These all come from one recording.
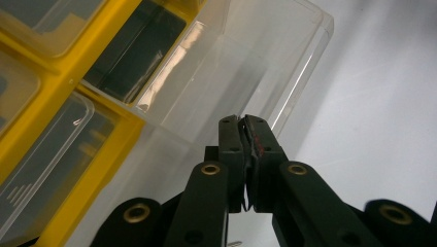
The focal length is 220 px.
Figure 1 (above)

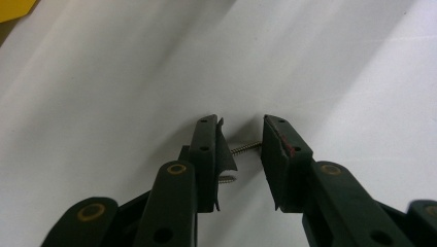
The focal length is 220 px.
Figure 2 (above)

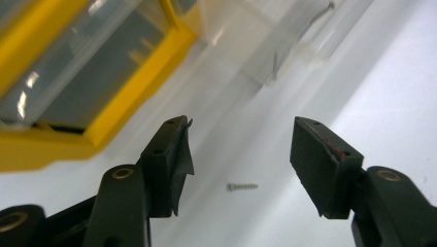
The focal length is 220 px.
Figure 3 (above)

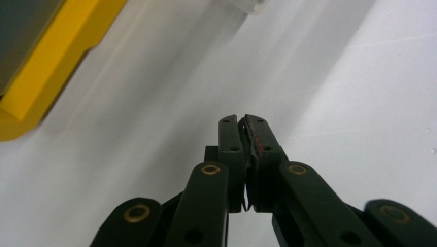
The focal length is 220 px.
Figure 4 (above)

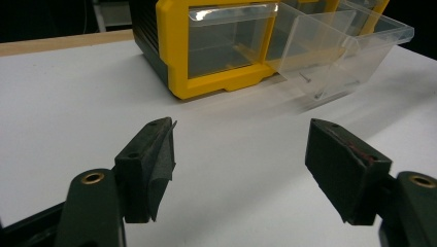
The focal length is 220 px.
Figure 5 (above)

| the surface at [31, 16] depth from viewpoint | 45.0 in |
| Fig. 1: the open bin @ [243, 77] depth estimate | 9.4 in |
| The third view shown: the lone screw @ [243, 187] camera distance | 7.7 in |
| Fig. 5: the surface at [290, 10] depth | 9.9 in |
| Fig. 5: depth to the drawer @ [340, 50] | 8.6 in |
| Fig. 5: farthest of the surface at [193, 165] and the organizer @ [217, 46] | The organizer @ [217, 46] |
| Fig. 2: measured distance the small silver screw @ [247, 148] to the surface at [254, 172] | 0.5 in |
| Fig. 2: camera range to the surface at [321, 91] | 4.3 in |
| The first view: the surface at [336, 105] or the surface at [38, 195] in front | The surface at [38, 195] |
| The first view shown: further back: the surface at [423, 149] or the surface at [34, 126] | The surface at [423, 149] |
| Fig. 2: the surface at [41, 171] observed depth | 4.4 in |
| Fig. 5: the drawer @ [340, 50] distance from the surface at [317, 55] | 1.0 in |
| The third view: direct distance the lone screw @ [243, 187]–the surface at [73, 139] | 5.5 in |
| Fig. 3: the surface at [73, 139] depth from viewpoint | 6.4 in |
